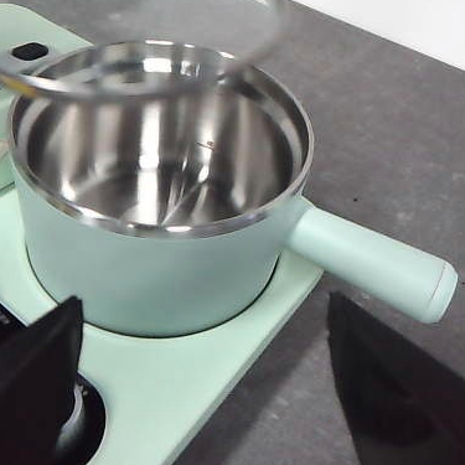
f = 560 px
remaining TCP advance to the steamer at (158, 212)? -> Approx. 21.0 centimetres
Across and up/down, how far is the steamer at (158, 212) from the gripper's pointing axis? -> Left: 2.9 centimetres, down: 7.2 centimetres
